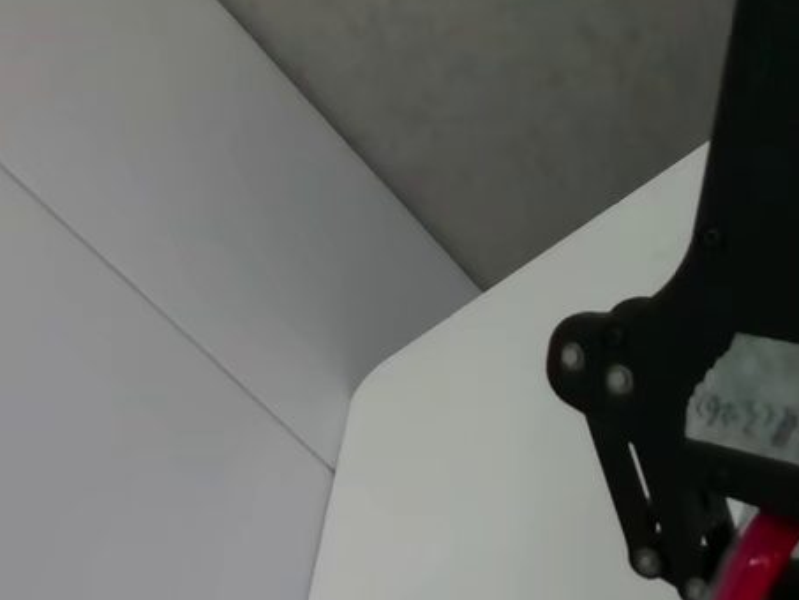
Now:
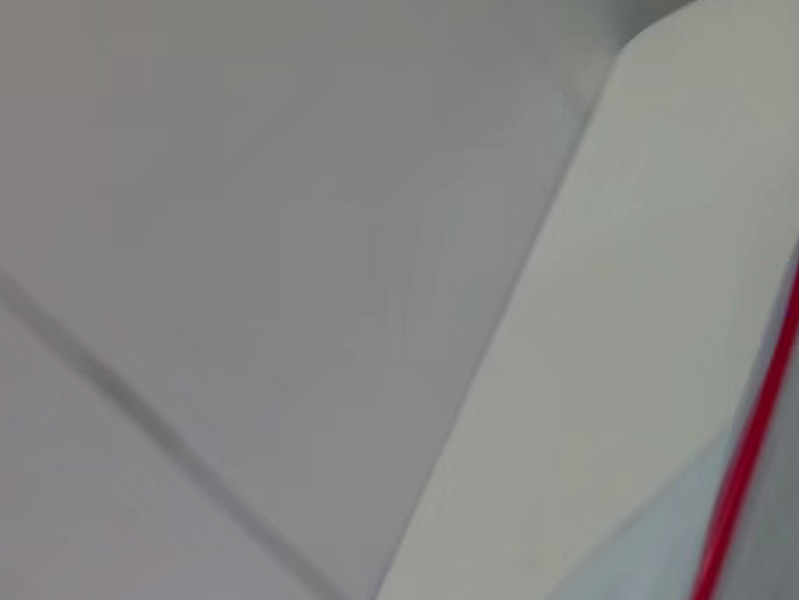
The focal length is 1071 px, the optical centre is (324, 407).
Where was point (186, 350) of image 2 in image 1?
out of view
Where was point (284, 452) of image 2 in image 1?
out of view
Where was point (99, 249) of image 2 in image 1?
out of view
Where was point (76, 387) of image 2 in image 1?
out of view
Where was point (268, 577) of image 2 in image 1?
out of view
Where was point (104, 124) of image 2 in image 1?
out of view
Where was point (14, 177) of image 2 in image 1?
out of view
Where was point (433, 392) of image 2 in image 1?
out of view
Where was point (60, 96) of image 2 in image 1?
out of view
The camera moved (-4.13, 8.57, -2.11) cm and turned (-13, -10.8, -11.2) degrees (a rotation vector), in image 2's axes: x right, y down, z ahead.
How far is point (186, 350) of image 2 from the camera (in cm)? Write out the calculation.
Match in image 1: out of view, so can't triangulate
Depth by eye ≈ 42.9 cm
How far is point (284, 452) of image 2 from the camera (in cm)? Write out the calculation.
Match in image 1: out of view, so can't triangulate
Depth by eye ≈ 45.8 cm
